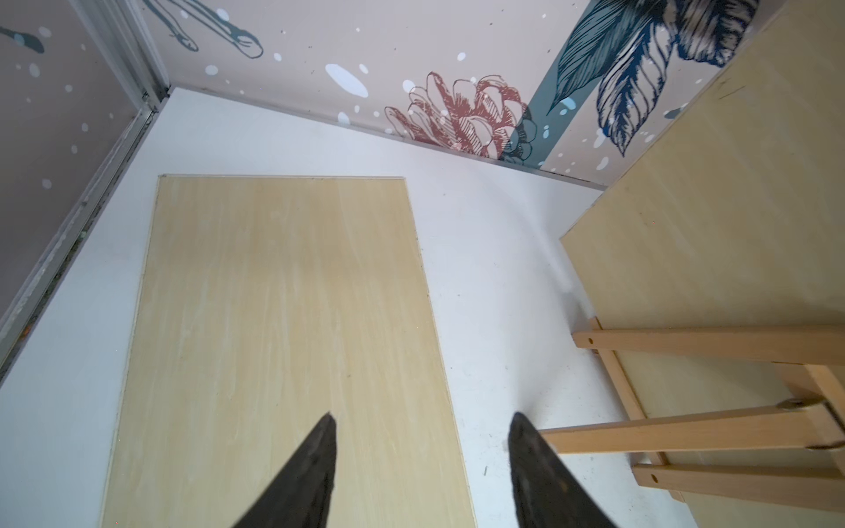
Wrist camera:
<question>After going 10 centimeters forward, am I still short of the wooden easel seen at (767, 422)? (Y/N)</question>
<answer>N</answer>
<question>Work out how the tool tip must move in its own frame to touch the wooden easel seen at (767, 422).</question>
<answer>Right: 21.3 centimeters, down: 7.9 centimeters, forward: 5.7 centimeters</answer>
